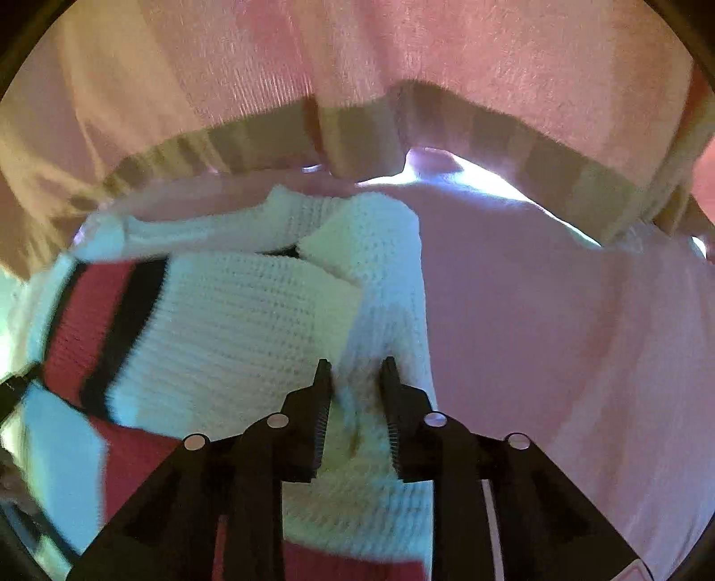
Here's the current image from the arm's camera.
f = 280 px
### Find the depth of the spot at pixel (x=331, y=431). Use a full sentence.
The camera depth at the spot at pixel (x=331, y=431) is 10.7 cm.

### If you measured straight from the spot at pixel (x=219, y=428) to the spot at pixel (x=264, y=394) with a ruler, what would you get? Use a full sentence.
Going straight from the spot at pixel (x=219, y=428) to the spot at pixel (x=264, y=394) covers 3.3 cm.

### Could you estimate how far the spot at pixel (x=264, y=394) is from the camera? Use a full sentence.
From where the picture was taken, the spot at pixel (x=264, y=394) is about 12.6 cm away.

